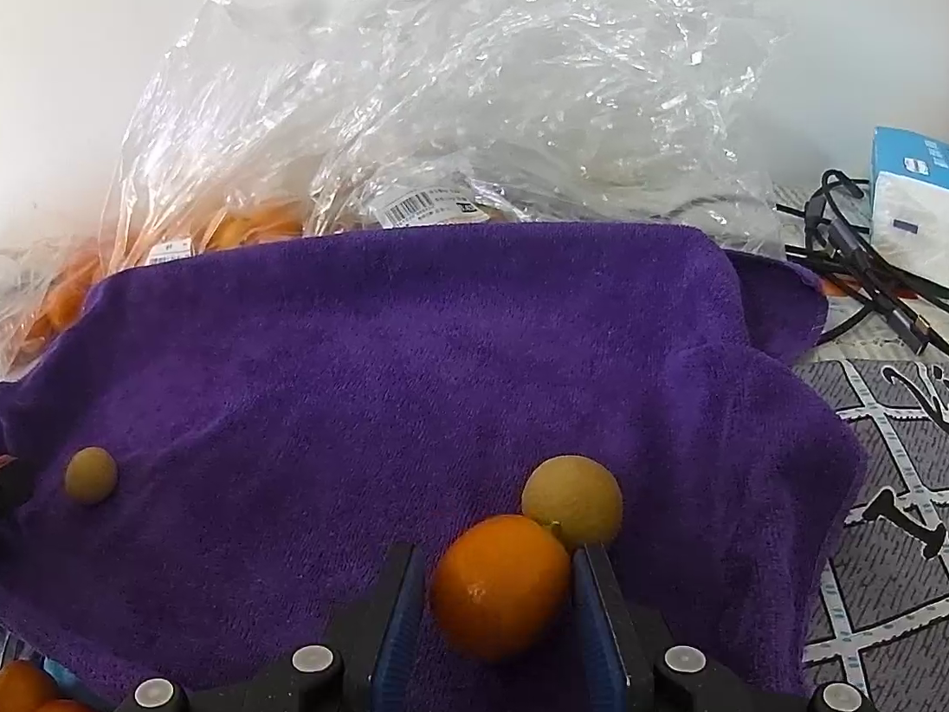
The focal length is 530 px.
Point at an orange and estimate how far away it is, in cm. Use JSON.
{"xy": [499, 585], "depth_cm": 11.1}
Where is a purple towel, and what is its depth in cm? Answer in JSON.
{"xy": [306, 405], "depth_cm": 19.9}
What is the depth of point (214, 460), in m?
0.185
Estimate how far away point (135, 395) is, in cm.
22.6
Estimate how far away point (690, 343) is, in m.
0.169
